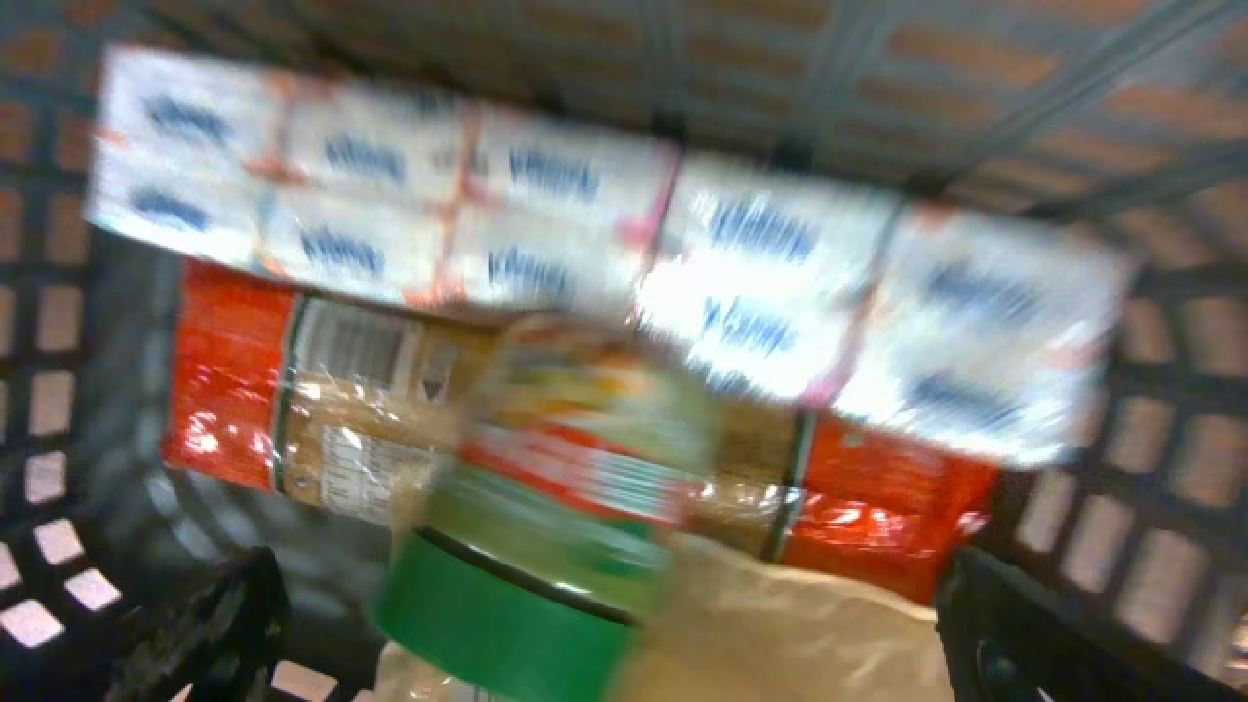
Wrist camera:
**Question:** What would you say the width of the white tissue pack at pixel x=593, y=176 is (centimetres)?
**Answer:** 2.4 centimetres

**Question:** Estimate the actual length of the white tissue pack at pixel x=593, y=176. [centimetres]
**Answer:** 5.0 centimetres

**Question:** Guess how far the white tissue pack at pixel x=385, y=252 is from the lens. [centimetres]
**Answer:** 16.3 centimetres

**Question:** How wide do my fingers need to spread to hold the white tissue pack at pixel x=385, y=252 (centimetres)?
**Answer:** 2.5 centimetres

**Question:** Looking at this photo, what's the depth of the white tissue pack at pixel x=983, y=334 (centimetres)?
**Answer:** 14.1 centimetres

